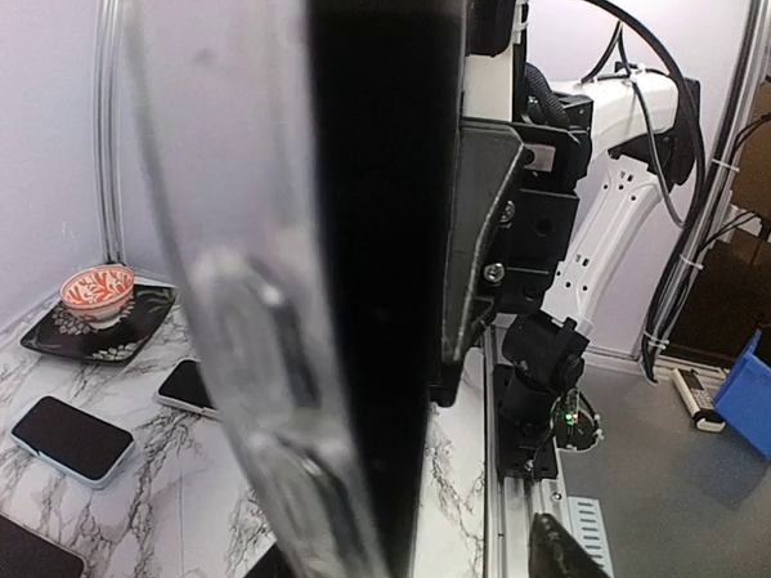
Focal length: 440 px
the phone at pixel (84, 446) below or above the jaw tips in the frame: Above
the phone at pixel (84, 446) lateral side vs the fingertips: Left
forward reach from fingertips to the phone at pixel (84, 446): 18.2 centimetres
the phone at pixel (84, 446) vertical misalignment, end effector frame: 17.1 centimetres down
